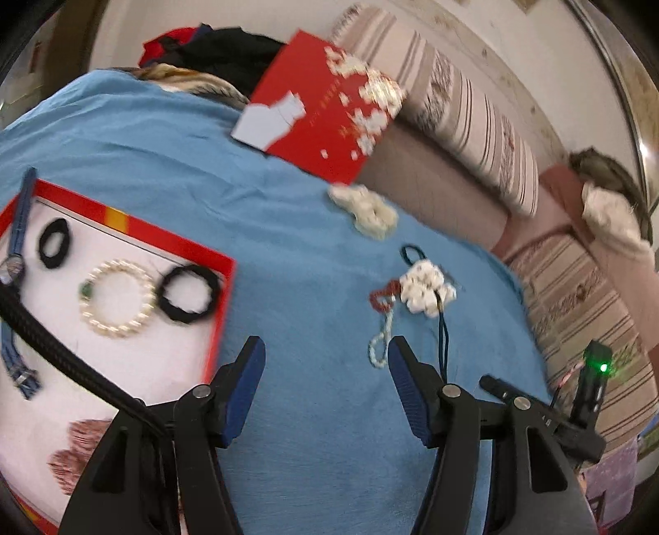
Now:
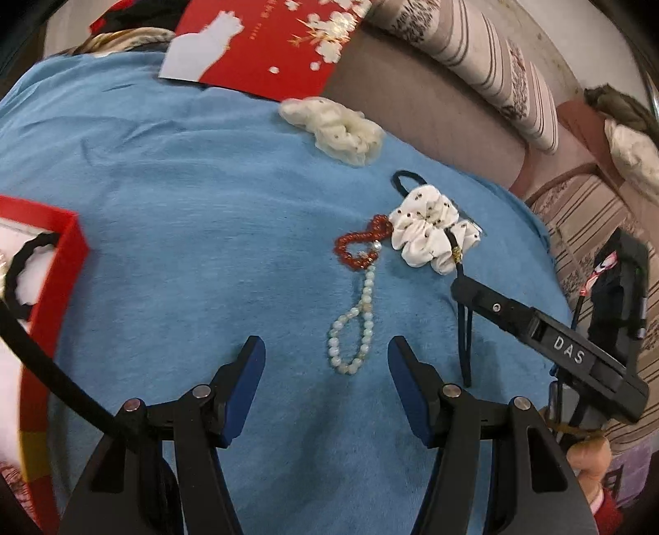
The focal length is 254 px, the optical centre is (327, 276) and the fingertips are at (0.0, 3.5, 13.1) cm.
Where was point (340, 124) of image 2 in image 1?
[372, 211]
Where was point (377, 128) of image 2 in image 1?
[394, 212]
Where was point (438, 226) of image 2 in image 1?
[429, 288]
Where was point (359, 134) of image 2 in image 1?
[382, 217]
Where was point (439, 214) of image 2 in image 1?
[431, 280]
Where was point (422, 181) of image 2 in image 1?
[422, 253]
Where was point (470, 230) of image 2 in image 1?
[450, 290]
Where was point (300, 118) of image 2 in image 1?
[344, 202]
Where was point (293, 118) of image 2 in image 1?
[340, 201]
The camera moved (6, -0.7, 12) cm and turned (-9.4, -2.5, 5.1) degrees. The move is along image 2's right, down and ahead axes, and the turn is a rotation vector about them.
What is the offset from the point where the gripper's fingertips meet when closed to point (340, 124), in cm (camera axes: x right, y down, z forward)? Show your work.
In image 1: (372, 211)
Lens distortion: large, but it mostly cancels out here
Corrected for the turn = (372, 211) rotated by (9.4, 2.5, -5.1) degrees = (378, 159)
Parallax in x = 378 - 340 = 38 px
Pixels from centre = 378 - 327 = 51 px
Depth = (focal length * move right - pixels from centre * move ahead) / parallax = (254 * 6 - 51 * 12) / 38 = (1524 - 612) / 38 = 912 / 38 = 24.0 cm
Right of the camera ≈ 1.4 cm
Down from the camera ≈ -16.4 cm
Offset = (right, down, depth) - fingertips = (1.4, -16.4, 24.0) - (0.0, 3.5, 13.1) = (1.4, -19.9, 10.9) cm
Between the fingers? no
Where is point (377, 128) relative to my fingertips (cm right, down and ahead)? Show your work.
In image 1: (394, 212)
Lens distortion: too large to triangulate
Depth by eye ≈ 26.3 cm
Right of the camera ≈ 6.0 cm
Down from the camera ≈ -17.7 cm
Offset = (right, down, depth) - fingertips = (6.0, -17.7, 26.3) - (0.0, 3.5, 13.1) = (6.0, -21.2, 13.2) cm
Between the fingers? no
